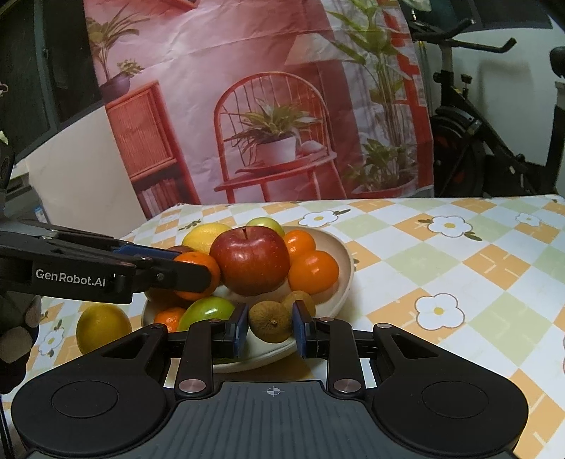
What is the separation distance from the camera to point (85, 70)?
3.121 feet

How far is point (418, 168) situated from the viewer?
1.013 meters

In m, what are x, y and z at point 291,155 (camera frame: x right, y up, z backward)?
(0.075, 0.324, -0.901)

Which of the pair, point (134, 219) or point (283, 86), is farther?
point (134, 219)

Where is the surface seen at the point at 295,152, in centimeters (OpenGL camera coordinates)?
(8.8, 33.6, -89.9)

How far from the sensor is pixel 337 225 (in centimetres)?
33.5

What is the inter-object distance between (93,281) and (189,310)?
85 mm

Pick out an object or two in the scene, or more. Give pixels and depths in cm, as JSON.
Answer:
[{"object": "brown fruit", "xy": [270, 320], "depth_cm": 13.1}, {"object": "lemon", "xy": [100, 327], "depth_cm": 18.4}, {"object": "checked tablecloth", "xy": [459, 264], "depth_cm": 19.7}, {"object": "piled bowl", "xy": [339, 247], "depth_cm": 23.6}, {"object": "red apple", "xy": [250, 260], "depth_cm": 20.8}]

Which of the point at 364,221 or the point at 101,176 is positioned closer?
the point at 364,221

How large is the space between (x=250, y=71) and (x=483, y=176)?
3.419ft

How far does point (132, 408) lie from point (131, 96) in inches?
37.21

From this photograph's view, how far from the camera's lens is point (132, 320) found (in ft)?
0.851

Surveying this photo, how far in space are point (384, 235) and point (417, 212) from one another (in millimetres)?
76

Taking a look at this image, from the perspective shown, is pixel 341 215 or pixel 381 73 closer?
pixel 341 215

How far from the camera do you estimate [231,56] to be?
70.7 centimetres

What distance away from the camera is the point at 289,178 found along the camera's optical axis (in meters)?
0.934

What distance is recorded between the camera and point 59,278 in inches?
3.34

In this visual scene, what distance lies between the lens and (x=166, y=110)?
738mm
